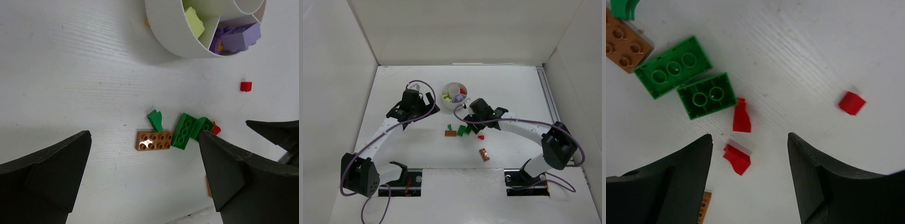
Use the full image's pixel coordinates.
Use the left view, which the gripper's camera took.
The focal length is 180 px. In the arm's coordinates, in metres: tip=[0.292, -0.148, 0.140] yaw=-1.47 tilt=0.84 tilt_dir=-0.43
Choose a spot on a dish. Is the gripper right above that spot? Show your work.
Dish: at (166, 32)
Where the gripper would land: (102, 110)
Error right in the picture ≈ 0.068 m
Error up in the picture ≈ 0.100 m
Picture right, in the arm's axes = (cos(yaw), sin(yaw)) = (cos(-1.47), sin(-1.47)) = (0.101, -0.995)
Picture up, in the arm's axes = (-sin(yaw), cos(yaw)) = (0.995, 0.101)
Move = error right × picture right + error up × picture up = 0.068 × (0.101, -0.995) + 0.100 × (0.995, 0.101) = (0.106, -0.058) m
New position = tip + move = (0.292, -0.148) + (0.106, -0.058) = (0.398, -0.206) m
Distance to move = √(0.106² + (-0.058)²) = 0.121 m
Lined up (within 0.02 m)? 0.121 ≥ 0.02, so no
